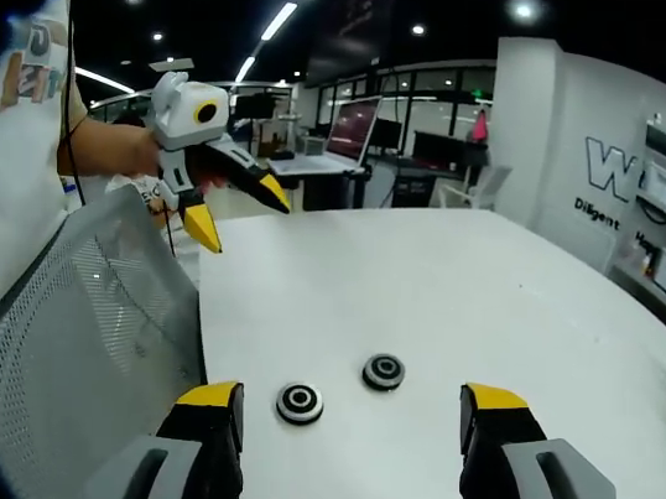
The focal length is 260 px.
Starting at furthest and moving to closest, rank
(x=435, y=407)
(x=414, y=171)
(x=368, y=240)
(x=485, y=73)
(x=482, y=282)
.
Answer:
(x=485, y=73) > (x=414, y=171) > (x=368, y=240) > (x=482, y=282) > (x=435, y=407)

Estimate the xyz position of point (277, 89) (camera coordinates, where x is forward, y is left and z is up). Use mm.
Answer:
(4414, 1137, 3148)

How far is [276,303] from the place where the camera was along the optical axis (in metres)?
0.352

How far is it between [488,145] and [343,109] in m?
1.795

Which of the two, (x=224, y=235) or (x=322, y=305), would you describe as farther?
(x=224, y=235)

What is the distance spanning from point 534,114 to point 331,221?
2.135 metres

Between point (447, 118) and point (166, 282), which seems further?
point (447, 118)

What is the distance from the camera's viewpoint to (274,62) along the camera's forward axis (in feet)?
12.164

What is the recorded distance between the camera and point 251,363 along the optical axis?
255mm

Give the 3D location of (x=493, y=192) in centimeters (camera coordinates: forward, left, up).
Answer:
(186.2, -132.9, 48.9)

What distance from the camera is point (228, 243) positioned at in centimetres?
49.7

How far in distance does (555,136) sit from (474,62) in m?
1.561

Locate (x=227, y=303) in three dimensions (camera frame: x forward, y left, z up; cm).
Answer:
(33.8, 14.8, -7.4)

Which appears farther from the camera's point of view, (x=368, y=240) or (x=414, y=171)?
(x=414, y=171)

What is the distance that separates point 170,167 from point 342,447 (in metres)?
0.306

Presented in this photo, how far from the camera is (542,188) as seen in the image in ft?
5.479

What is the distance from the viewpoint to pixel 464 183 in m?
2.226

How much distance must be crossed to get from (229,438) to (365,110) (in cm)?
84.9

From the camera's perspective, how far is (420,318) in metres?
0.352

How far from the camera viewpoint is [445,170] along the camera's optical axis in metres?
2.328

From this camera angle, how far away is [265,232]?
1.846 feet

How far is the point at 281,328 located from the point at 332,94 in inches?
211.14

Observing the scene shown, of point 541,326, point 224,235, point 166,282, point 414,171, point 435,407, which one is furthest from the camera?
point 414,171
